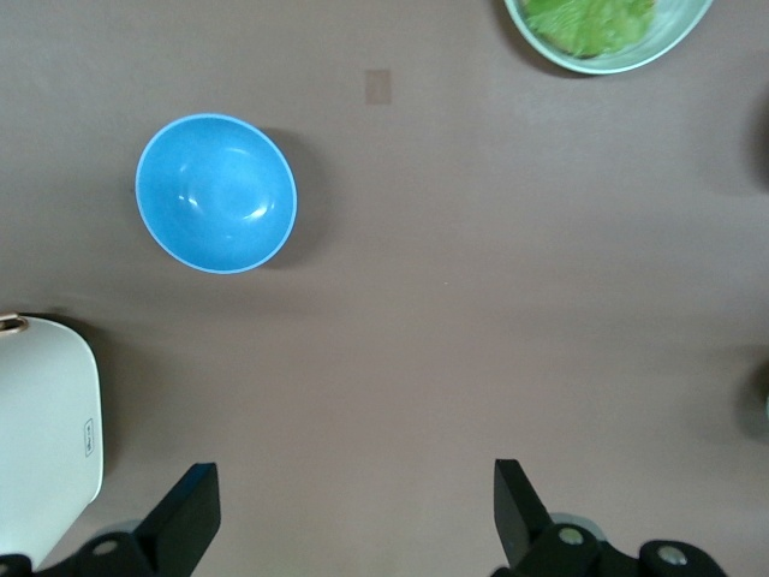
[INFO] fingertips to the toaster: 0.381 m
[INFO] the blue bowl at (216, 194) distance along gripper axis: 0.284 m
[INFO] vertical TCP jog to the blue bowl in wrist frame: up: 0.131 m
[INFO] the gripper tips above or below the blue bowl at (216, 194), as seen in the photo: below
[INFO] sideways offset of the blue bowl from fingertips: left: 0.151 m
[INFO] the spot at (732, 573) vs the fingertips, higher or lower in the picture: lower
